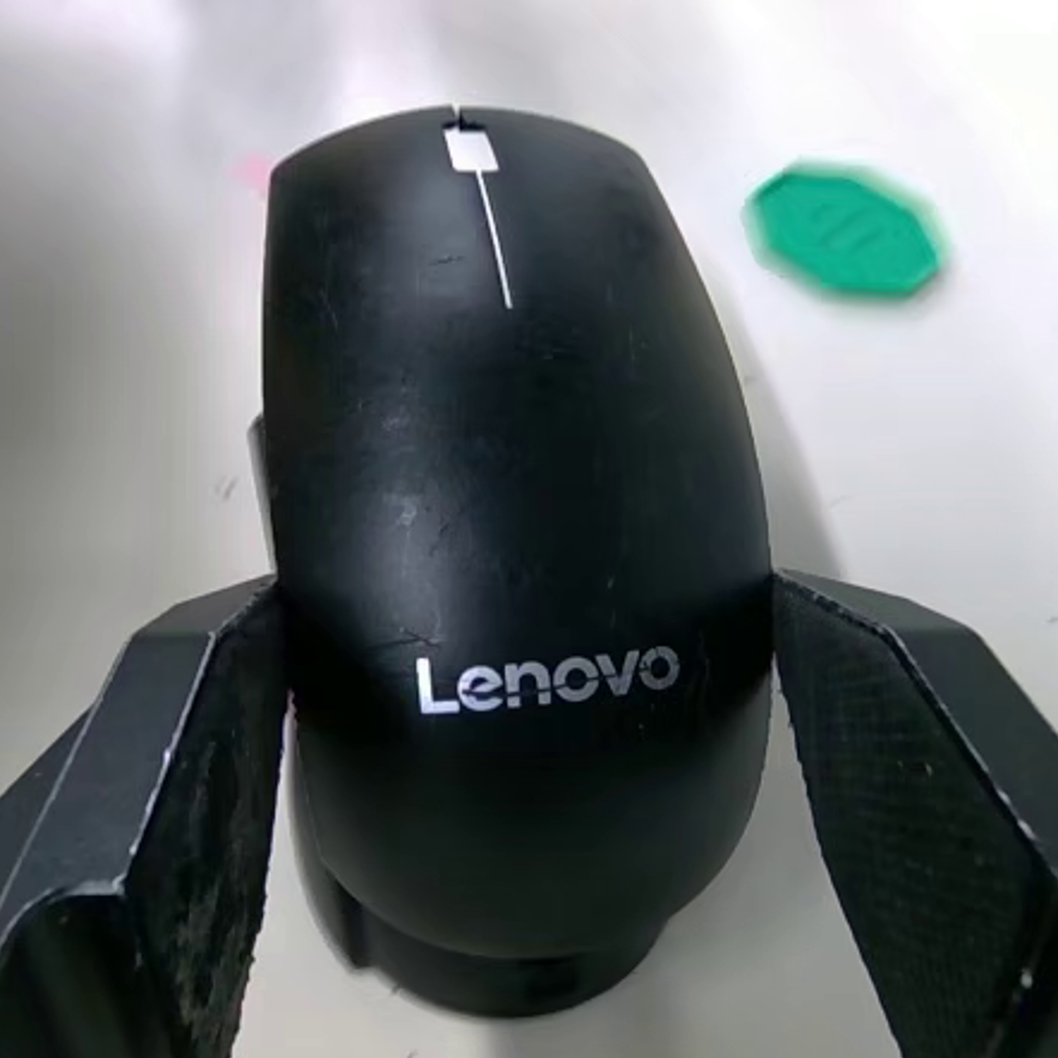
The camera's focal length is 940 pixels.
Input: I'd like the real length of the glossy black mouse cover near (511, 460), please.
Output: 3.9 in
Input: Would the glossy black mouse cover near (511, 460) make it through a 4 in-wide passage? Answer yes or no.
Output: yes
